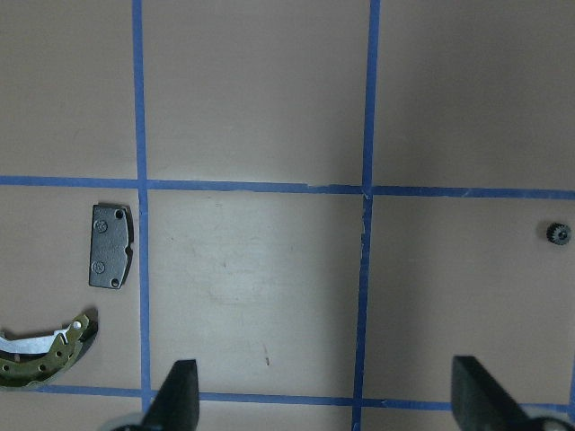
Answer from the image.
Q1. camera to the spot at (128, 213) distance pls
I need it in millimetres.
A1. 451 mm

Q2. What's the camera depth reading for the spot at (28, 376), in millimetres?
A2. 457 mm

Q3. Let me know whether the spot at (107, 239) is farther from the camera than 200 mm. True or false?
A3. true

Q4. How far is the spot at (126, 124) located from the spot at (55, 250), in millimetres?
A4. 161 mm

